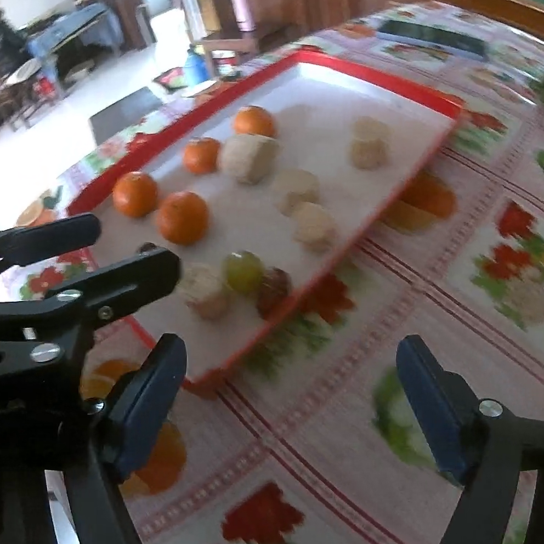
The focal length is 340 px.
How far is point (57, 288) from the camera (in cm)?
8.6
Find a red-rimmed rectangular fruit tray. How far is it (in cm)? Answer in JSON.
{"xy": [316, 95], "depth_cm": 31.7}
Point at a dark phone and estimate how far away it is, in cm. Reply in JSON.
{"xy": [401, 30], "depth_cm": 39.3}
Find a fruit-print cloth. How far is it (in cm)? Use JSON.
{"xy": [300, 481], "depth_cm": 13.5}
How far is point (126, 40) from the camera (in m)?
2.900
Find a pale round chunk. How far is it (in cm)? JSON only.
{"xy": [294, 186], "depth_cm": 21.5}
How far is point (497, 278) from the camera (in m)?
0.181
